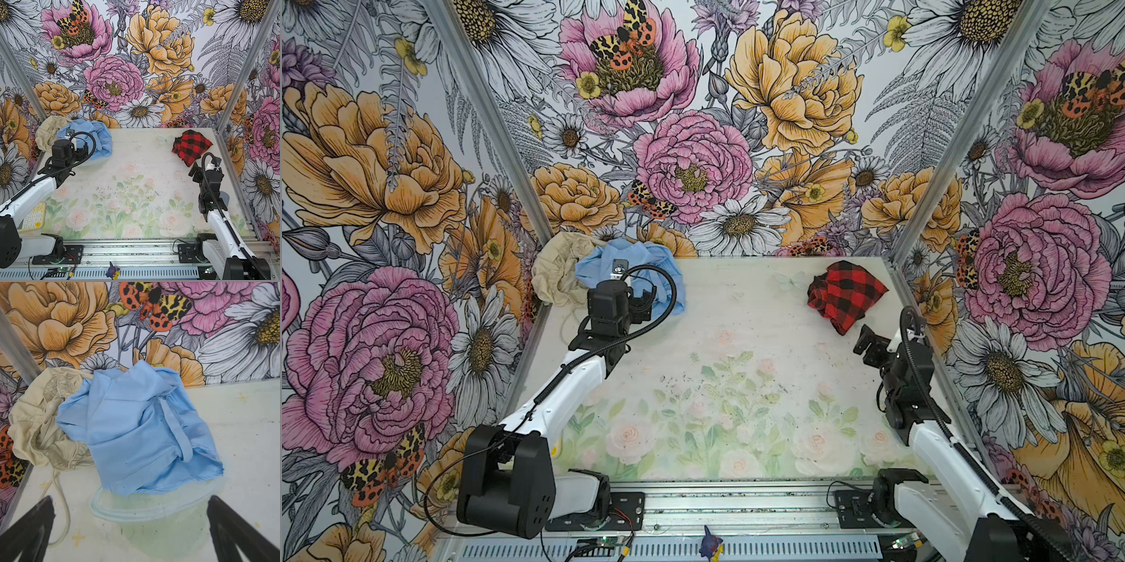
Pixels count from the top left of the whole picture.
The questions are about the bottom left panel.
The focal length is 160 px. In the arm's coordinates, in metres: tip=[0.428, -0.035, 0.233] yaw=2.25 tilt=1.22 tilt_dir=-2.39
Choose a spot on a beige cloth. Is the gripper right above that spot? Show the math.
Beige cloth: at (38, 427)
Going straight down, the gripper lands at: (155, 548)
Gap right in the image: about -0.243 m
Gap up in the image: about 0.207 m
Image right, in the arm's axes = (cos(yaw), sin(yaw)) = (cos(2.25), sin(2.25)) = (-0.628, 0.778)
Image up, in the arm's axes = (-sin(yaw), cos(yaw)) = (-0.778, -0.628)
Move = gap right * image right + gap up * image up = -0.243 * (-0.628, 0.778) + 0.207 * (-0.778, -0.628) = (-0.008, -0.319) m
New position = tip + move = (0.428, -0.035) + (-0.008, -0.319) = (0.420, -0.354) m
Distance to move = sqrt((-0.008)^2 + (-0.319)^2) = 0.319 m
Lined up (within 0.02 m)? 0.319 >= 0.02, so no
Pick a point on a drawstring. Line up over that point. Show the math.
Drawstring: at (68, 519)
Going straight down, the gripper lands at: (155, 548)
Gap right in the image: about -0.159 m
Gap up in the image: about 0.042 m
Image right, in the arm's axes = (cos(yaw), sin(yaw)) = (cos(2.25), sin(2.25)) = (-0.628, 0.778)
Image up, in the arm's axes = (-sin(yaw), cos(yaw)) = (-0.778, -0.628)
Move = gap right * image right + gap up * image up = -0.159 * (-0.628, 0.778) + 0.042 * (-0.778, -0.628) = (0.067, -0.150) m
New position = tip + move = (0.428, -0.035) + (0.067, -0.150) = (0.495, -0.185) m
Distance to move = sqrt(0.067^2 + (-0.150)^2) = 0.164 m
Lined up before moving (within 0.02 m)? 0.164 >= 0.02, so no
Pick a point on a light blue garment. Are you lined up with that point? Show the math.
Light blue garment: at (138, 432)
Going straight down, the gripper lands at: (155, 548)
Gap right in the image: about -0.008 m
Gap up in the image: about 0.139 m
Image right, in the arm's axes = (cos(yaw), sin(yaw)) = (cos(2.25), sin(2.25)) = (-0.628, 0.778)
Image up, in the arm's axes = (-sin(yaw), cos(yaw)) = (-0.778, -0.628)
Move = gap right * image right + gap up * image up = -0.008 * (-0.628, 0.778) + 0.139 * (-0.778, -0.628) = (-0.103, -0.094) m
New position = tip + move = (0.428, -0.035) + (-0.103, -0.094) = (0.325, -0.129) m
Distance to move = sqrt((-0.103)^2 + (-0.094)^2) = 0.139 m
Lined up (within 0.02 m)? 0.139 >= 0.02, so no
